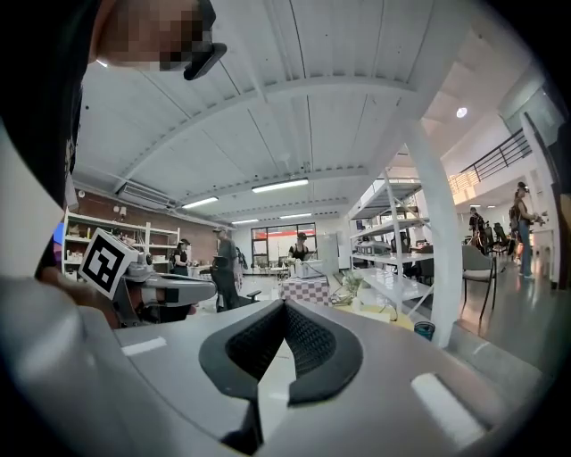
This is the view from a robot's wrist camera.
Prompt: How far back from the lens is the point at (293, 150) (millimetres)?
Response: It's about 2109 millimetres away.

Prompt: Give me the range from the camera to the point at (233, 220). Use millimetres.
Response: About 4815 millimetres from the camera.

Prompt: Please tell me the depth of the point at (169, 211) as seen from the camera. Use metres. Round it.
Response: 3.40 metres.

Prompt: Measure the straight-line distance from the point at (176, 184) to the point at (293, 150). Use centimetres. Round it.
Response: Roughly 283 centimetres.

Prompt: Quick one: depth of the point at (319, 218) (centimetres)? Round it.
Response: Roughly 537 centimetres from the viewpoint.

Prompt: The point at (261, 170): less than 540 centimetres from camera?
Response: yes

